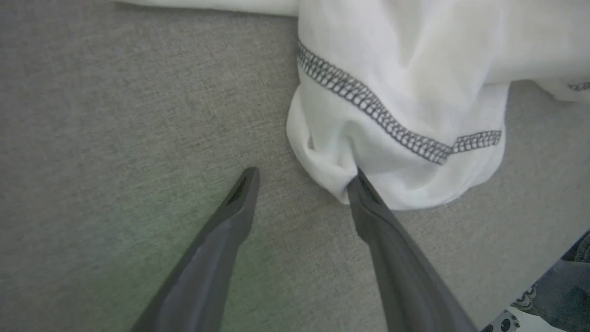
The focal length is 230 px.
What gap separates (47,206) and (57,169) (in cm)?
1.5

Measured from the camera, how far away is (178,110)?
0.10 meters

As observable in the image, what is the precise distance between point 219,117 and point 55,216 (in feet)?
0.24

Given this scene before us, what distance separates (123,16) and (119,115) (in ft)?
0.14

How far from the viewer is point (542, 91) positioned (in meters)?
0.15

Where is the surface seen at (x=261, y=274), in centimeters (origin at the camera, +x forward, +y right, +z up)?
(9.5, -1.4, -5.0)

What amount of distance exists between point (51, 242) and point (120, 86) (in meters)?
0.07

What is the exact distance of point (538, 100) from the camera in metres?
0.15

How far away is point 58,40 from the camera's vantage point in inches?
3.35

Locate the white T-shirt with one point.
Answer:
(414, 69)

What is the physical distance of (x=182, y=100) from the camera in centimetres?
9.9

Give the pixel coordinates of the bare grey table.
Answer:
[115, 115]

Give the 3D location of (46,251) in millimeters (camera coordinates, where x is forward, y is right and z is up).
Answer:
(80, -94, -36)

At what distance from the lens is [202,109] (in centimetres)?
10.0

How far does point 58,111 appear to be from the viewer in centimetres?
8.6

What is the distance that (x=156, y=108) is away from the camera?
97 millimetres
